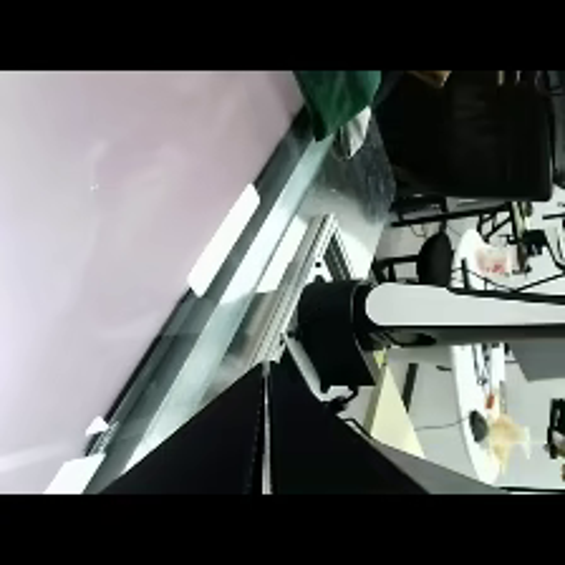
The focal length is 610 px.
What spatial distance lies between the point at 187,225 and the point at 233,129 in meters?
0.154

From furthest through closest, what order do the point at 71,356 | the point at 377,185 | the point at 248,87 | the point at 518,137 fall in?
the point at 518,137
the point at 377,185
the point at 248,87
the point at 71,356

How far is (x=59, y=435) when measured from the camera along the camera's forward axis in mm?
468

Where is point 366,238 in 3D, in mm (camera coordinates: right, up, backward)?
(181, 94, -1060)

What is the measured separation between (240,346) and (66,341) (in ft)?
0.776

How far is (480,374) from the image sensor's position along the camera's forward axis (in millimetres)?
1834

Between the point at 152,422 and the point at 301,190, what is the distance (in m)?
0.416

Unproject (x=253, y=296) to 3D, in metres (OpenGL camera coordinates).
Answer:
(-0.011, -0.005, -0.699)

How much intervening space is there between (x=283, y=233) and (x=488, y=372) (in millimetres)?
1385

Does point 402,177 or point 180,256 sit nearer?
point 180,256

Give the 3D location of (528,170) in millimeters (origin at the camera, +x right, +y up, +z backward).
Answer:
(683, 315, -1563)

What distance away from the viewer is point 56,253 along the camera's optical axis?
0.477 metres

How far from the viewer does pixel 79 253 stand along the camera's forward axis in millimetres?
497

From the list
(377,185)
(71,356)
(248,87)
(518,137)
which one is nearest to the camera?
(71,356)

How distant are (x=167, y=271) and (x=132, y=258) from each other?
5.0 centimetres

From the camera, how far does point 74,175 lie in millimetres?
496

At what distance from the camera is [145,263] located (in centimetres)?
56.5

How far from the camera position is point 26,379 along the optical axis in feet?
1.464

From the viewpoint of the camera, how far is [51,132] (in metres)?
0.478

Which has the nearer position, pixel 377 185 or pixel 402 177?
pixel 377 185

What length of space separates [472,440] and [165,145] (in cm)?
137.5

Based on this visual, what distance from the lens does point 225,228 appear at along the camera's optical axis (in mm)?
686

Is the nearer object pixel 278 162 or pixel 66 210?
pixel 66 210
